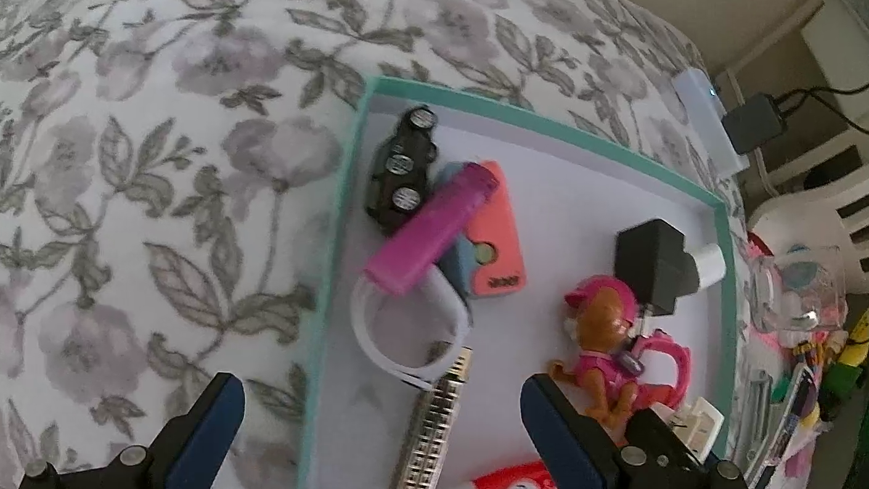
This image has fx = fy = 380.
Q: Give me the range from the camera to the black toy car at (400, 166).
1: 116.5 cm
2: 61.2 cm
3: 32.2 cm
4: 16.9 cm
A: 4: 16.9 cm
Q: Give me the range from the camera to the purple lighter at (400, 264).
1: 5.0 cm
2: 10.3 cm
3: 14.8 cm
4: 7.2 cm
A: 3: 14.8 cm
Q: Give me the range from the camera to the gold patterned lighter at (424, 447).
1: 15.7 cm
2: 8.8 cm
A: 1: 15.7 cm
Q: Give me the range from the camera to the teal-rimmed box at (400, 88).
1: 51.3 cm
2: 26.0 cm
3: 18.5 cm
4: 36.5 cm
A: 3: 18.5 cm
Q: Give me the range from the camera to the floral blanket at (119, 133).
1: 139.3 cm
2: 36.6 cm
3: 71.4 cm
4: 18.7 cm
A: 4: 18.7 cm
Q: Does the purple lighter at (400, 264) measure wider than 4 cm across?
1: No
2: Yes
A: 1: No
